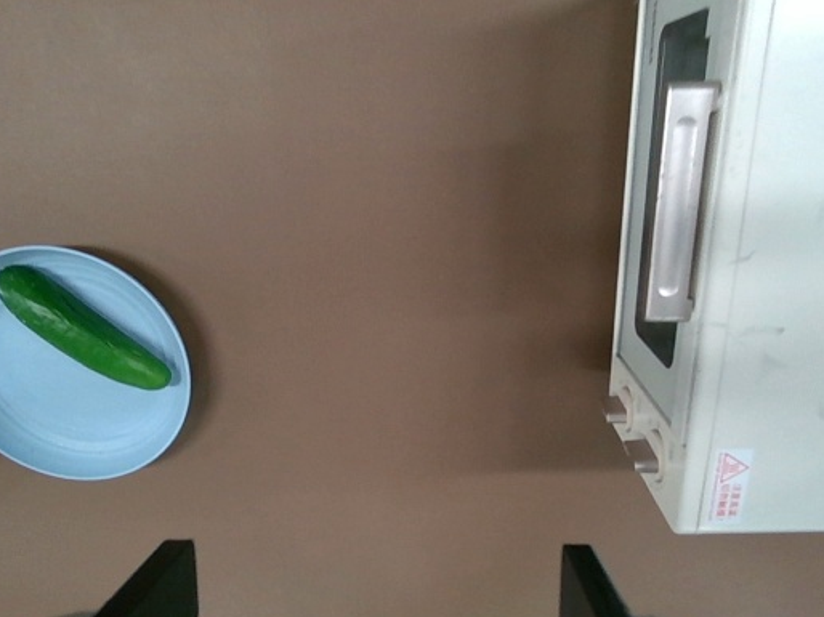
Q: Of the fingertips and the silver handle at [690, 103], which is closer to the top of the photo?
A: the silver handle at [690, 103]
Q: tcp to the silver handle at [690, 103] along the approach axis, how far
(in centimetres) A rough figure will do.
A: 19
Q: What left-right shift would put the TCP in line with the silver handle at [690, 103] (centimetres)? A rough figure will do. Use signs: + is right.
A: 15
